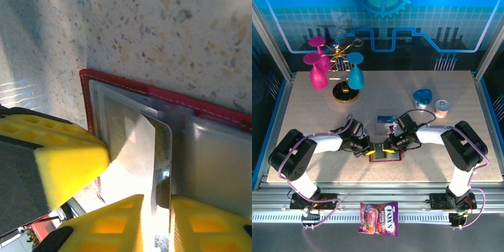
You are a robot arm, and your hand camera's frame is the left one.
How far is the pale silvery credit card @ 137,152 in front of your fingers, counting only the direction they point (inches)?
About 0.8in.

